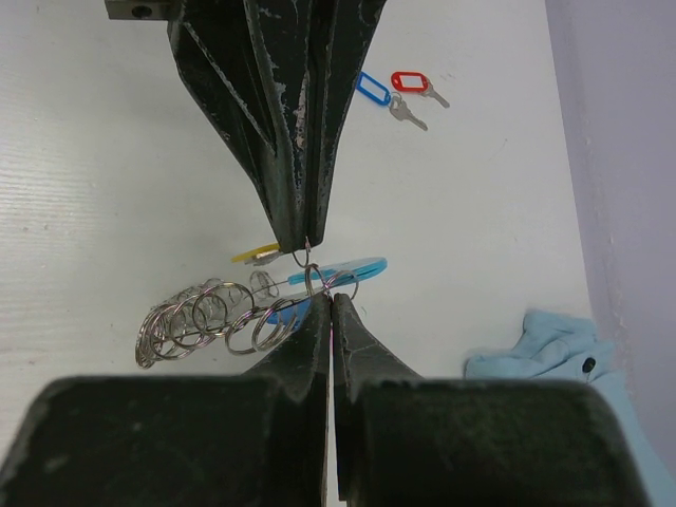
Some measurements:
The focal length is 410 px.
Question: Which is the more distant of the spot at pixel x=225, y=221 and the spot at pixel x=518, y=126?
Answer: spot at pixel x=518, y=126

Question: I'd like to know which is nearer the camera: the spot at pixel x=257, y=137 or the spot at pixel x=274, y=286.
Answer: spot at pixel x=257, y=137

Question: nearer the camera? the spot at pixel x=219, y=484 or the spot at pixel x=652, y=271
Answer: spot at pixel x=219, y=484

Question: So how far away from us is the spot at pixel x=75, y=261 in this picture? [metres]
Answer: 0.258

